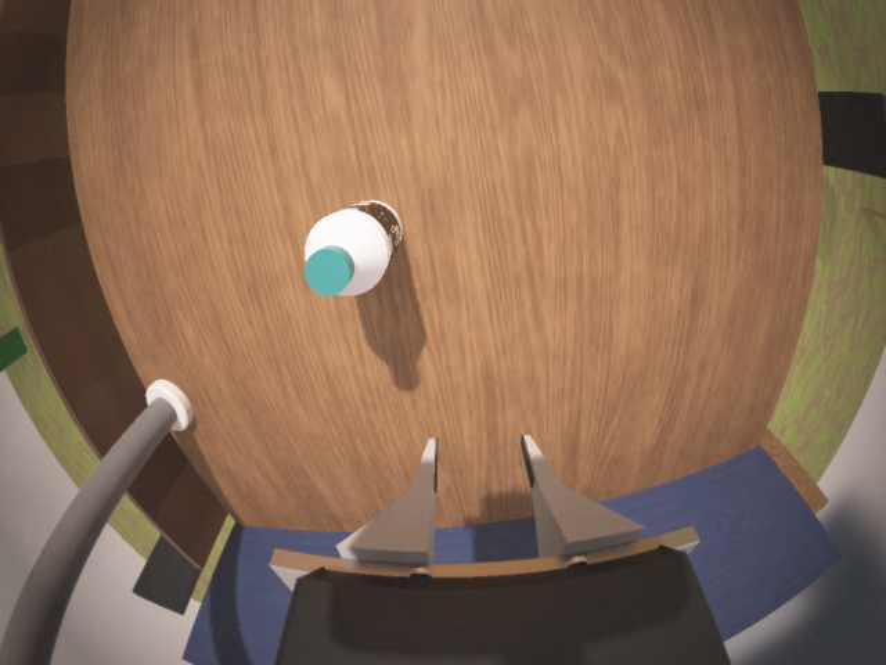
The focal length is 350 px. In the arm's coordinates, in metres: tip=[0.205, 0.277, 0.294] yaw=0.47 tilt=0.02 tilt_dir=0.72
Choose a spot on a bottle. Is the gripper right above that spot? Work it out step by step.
Bottle: pixel (353, 247)
Where the gripper would land: (453, 259)
Gap right in the image ≈ -0.070 m
Gap up in the image ≈ 0.043 m
Image right, in the arm's axes = (cos(yaw), sin(yaw)) = (cos(0.47), sin(0.47)) = (0.892, 0.453)
Image up, in the arm's axes = (-sin(yaw), cos(yaw)) = (-0.453, 0.892)
Move = gap right × image right + gap up × image up = -0.070 × (0.892, 0.453) + 0.043 × (-0.453, 0.892) = (-0.082, 0.007) m
Target = tip + move = (0.205, 0.277) + (-0.082, 0.007) = (0.123, 0.284) m
Length of the move = √((-0.082)² + 0.007²) = 0.082 m
Lined up (within 0.02 m)? 0.082 ≥ 0.02, so no
